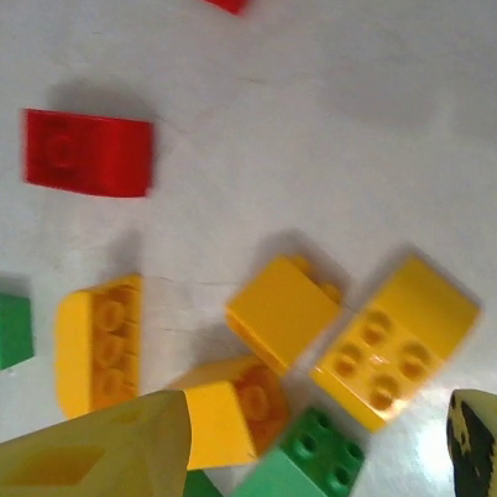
After rotating the picture half a turn, is the yellow lego at pixel (407,331) on the right or left of the yellow brick at pixel (281,310)?
left

Turn this picture upside down. Is the yellow brick at pixel (281,310) then on the left or right of the yellow lego at pixel (407,331)?
right

